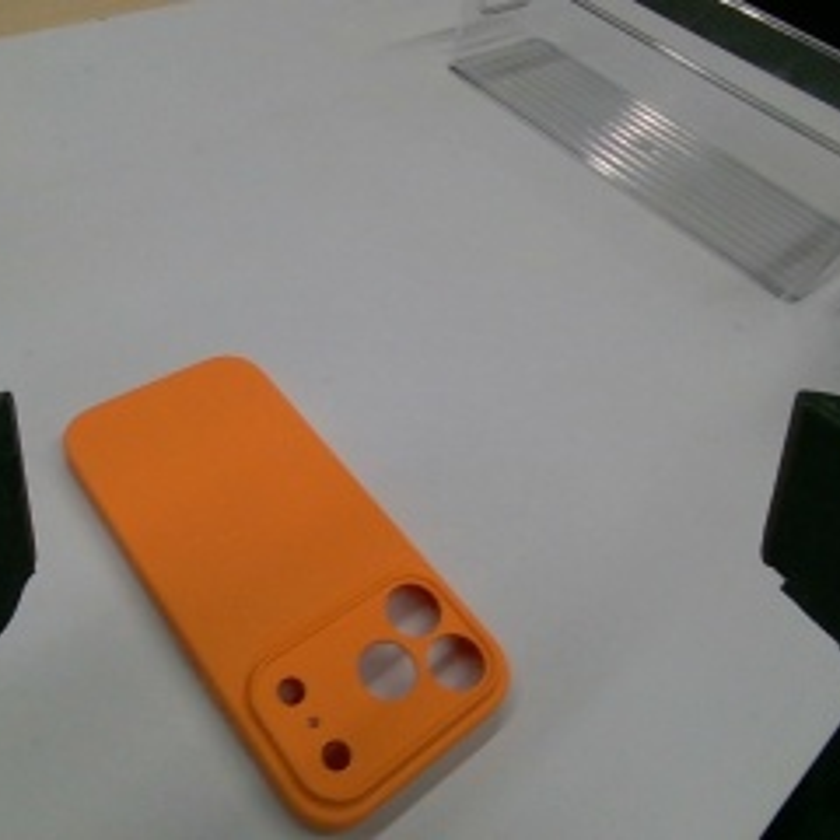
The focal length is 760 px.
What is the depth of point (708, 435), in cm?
30.9
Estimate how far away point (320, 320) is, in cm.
31.6
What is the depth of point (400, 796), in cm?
20.5
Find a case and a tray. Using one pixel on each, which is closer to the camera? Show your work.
Case: at (285, 568), depth: about 23.0 cm
Tray: at (729, 141), depth: about 40.0 cm
Depths: 23.0 < 40.0
Closer: case
